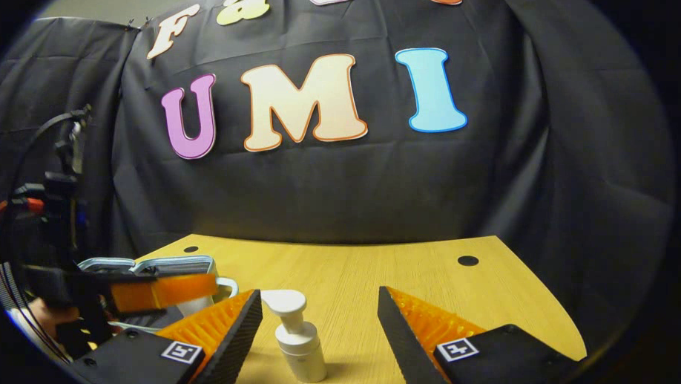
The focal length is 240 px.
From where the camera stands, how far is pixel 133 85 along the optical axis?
0.707 metres

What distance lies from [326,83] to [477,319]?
29.97 inches

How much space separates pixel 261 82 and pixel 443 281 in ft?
2.663

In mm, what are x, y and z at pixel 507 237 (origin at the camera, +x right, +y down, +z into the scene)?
(587, 180, 673)

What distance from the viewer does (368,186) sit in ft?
2.206

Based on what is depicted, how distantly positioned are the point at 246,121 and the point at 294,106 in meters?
0.164

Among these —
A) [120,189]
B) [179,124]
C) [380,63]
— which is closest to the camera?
[380,63]

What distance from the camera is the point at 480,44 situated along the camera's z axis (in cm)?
56.4

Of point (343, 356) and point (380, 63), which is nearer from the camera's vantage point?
point (343, 356)

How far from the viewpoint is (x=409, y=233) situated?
0.697 m

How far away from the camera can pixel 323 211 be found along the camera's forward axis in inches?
27.95

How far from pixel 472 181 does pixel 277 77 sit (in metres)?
0.696

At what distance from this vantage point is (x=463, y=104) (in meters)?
0.600

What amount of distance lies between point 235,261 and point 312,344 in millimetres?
523

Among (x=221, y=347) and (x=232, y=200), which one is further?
(x=232, y=200)

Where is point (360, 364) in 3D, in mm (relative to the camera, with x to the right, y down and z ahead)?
(37, 298, 273)

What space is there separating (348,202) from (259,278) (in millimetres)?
346

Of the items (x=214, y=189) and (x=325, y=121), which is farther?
(x=214, y=189)

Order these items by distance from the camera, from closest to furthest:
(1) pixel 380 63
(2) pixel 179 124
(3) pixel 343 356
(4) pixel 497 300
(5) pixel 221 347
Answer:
(5) pixel 221 347 → (3) pixel 343 356 → (4) pixel 497 300 → (1) pixel 380 63 → (2) pixel 179 124

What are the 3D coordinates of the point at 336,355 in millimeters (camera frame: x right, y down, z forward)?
(0, 295, 297)

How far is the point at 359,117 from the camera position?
0.639 m

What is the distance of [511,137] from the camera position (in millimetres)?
612

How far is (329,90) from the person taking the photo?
2.104 ft
